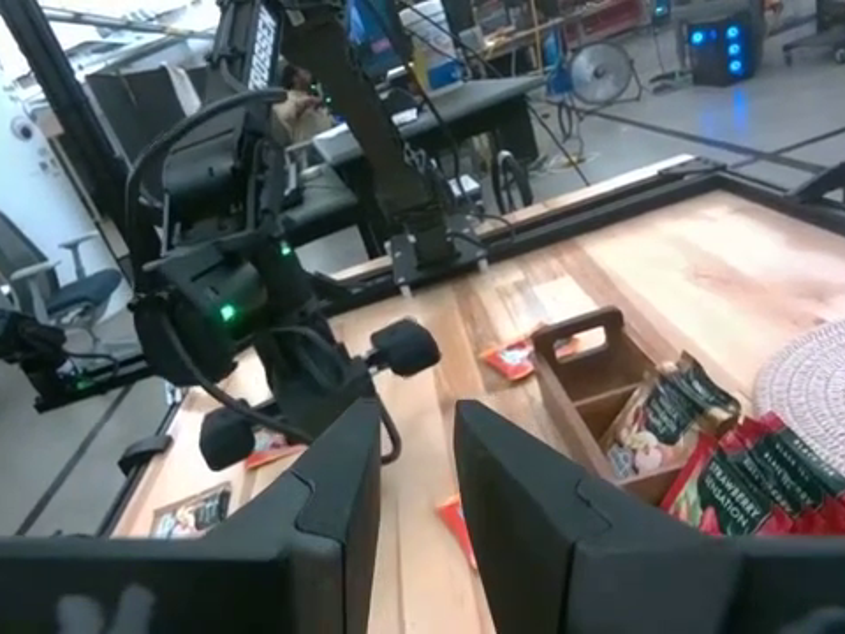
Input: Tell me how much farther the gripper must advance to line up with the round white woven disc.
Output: about 23.1 cm
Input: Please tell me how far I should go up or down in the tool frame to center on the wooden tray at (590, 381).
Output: down 14.4 cm
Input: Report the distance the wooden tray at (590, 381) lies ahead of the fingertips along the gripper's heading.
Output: about 30.5 cm
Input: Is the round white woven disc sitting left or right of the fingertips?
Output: right
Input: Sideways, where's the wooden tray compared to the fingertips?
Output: right 16.7 cm
